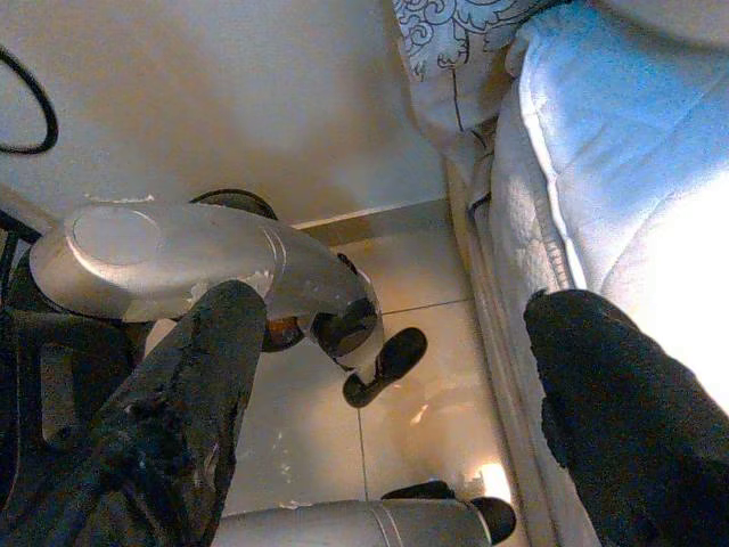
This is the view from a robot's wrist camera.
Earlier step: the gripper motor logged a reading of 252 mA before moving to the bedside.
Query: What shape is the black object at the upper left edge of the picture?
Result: It is a thin, curved loop, partly cut off by the edge of the picture.
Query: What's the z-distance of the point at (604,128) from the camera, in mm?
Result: Roughly 286 millimeters.
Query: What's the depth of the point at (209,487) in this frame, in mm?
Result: Roughly 65 millimeters.
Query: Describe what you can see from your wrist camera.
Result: Two dark gripper fingers reach over a tiled floor beside pale quilted bedding, with silvery-grey curved mechanical parts on the left and at the bottom, and a plain wall behind.
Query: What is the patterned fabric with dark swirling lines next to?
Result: The pale quilted bedding
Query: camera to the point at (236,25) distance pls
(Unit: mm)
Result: Roughly 550 millimeters.
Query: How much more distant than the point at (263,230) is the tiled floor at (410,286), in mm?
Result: Roughly 564 millimeters.
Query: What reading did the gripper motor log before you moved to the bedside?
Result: The gripper motor logged a reading of 252 mA.
